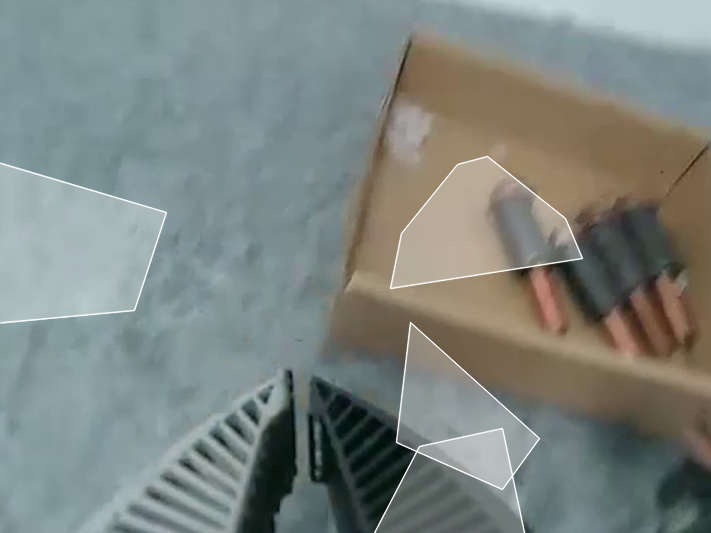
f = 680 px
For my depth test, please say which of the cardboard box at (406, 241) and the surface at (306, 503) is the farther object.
the cardboard box at (406, 241)
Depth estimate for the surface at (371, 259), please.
around 27.3 centimeters
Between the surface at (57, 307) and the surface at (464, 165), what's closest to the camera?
the surface at (57, 307)
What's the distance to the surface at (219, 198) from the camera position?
around 26.4 centimeters
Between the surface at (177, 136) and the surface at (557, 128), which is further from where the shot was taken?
the surface at (557, 128)
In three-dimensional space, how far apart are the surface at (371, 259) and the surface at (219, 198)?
around 6.4 centimeters
